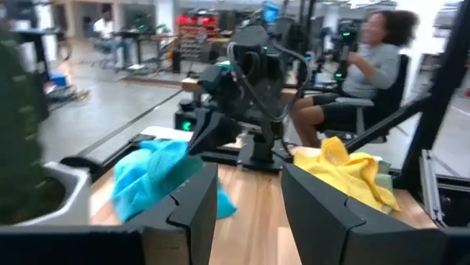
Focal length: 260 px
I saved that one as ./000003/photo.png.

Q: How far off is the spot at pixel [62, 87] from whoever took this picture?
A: about 3.95 m
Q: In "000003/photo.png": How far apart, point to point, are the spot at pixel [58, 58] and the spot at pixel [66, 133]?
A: about 2.30 m
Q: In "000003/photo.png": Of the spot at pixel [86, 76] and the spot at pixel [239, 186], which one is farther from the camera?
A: the spot at pixel [86, 76]
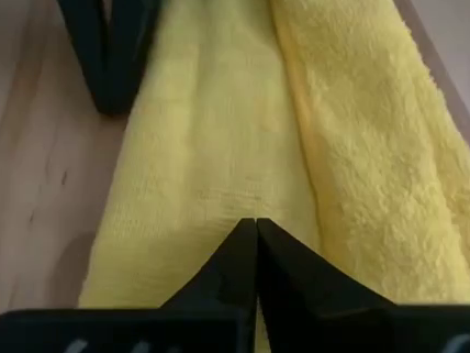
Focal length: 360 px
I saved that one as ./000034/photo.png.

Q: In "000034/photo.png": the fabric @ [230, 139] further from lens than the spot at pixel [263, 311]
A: yep
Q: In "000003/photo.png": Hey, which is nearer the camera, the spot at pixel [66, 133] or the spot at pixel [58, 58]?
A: the spot at pixel [66, 133]
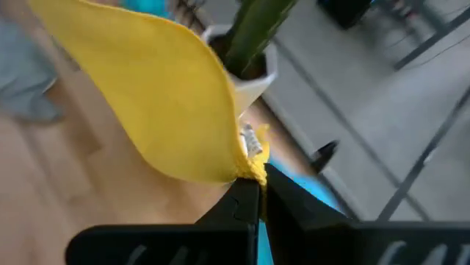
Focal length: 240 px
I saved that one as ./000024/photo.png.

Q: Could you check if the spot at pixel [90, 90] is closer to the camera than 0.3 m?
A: nope
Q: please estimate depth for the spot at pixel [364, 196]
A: about 1.77 m
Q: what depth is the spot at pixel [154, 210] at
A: about 0.38 m
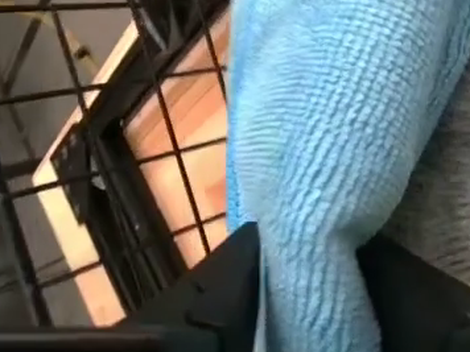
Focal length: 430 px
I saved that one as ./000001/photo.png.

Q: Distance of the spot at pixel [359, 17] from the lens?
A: about 0.09 m
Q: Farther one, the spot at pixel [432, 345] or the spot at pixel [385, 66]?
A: the spot at pixel [385, 66]
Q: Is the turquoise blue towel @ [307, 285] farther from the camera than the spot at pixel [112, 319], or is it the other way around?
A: the spot at pixel [112, 319]
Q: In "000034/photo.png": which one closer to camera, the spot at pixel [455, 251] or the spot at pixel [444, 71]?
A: the spot at pixel [455, 251]
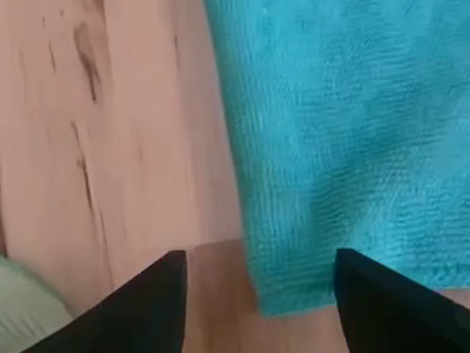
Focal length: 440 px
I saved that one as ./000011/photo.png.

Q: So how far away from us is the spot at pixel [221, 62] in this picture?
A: about 0.14 m
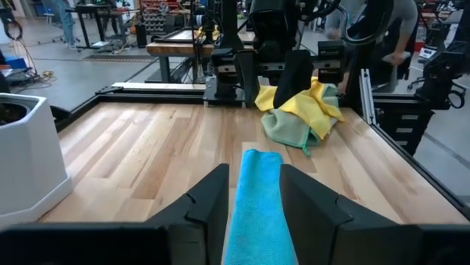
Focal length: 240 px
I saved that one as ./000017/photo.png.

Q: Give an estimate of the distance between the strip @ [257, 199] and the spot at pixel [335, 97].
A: about 0.42 m
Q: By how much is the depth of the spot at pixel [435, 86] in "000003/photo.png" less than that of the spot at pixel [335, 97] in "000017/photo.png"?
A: 0.10 m
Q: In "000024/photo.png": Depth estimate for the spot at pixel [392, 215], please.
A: about 1.78 m
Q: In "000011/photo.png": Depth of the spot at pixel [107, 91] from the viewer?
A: about 0.15 m
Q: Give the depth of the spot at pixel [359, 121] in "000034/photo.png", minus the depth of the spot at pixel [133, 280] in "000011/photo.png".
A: 0.04 m
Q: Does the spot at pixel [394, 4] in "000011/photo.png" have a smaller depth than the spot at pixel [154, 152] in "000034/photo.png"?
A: nope
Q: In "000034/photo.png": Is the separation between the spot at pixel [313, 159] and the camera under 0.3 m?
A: yep
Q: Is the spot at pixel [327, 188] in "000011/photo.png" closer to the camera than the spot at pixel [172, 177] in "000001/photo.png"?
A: yep
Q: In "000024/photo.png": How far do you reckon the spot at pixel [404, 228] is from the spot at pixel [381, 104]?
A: about 2.73 m
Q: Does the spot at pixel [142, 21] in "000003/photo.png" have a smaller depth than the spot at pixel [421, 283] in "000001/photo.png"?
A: nope
